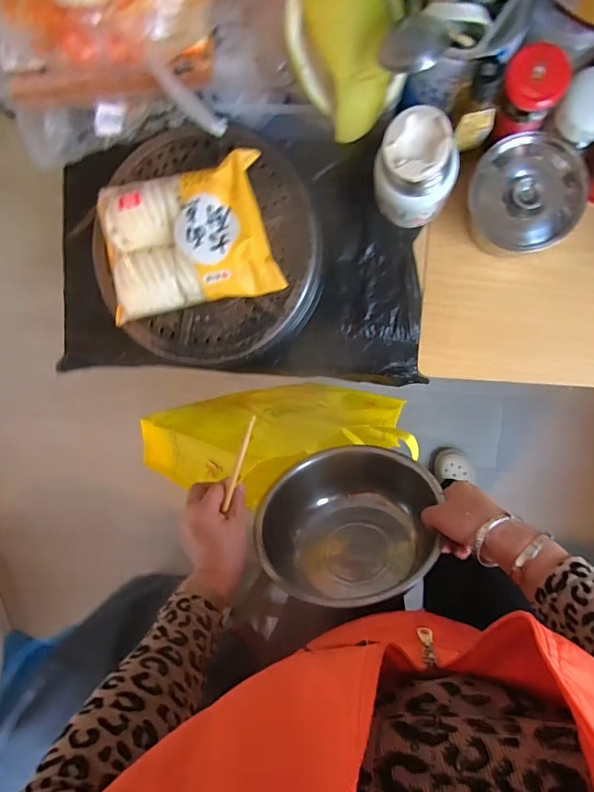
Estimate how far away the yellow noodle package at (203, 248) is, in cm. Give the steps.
Edges: (105, 253), (262, 219)
Physical size: about 19.1 cm
Apparent size = sqrt((262 - 105)^2 + (253 - 219)^2) = 161 px
Focal length: about 470 px
Distance = focal length * physical size / apparent size = 470 * 19.1 / 161 = 55.8 cm
